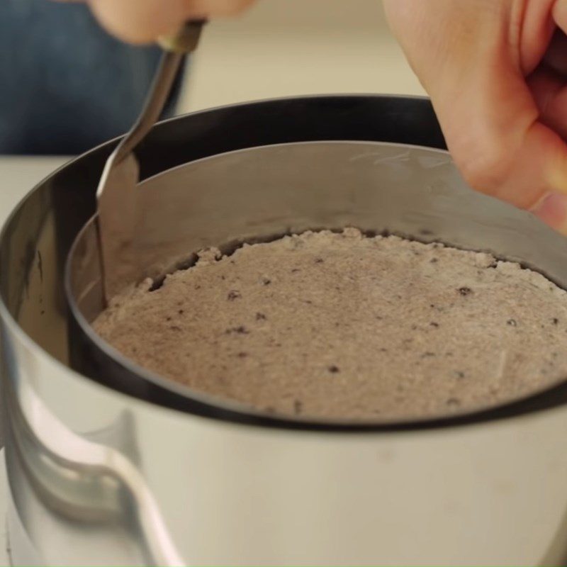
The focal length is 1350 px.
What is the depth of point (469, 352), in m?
0.506
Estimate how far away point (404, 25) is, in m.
0.498
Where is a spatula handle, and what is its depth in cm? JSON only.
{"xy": [183, 37], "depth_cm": 41.8}
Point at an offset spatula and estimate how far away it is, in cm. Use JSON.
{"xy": [126, 171], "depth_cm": 49.8}
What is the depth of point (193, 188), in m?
0.566
